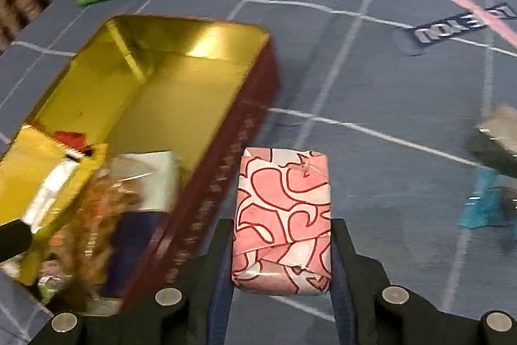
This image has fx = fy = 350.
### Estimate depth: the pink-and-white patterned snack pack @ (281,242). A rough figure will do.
I'd say 10 cm.

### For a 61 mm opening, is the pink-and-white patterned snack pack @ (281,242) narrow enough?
Yes.

